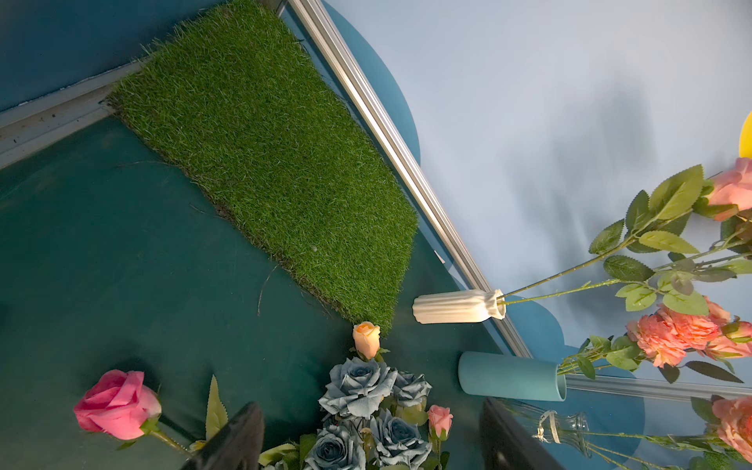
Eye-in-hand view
Query: How far ahead along the tool axis is the peach bud near 366,340 from the TCP?
Result: 24.9 cm
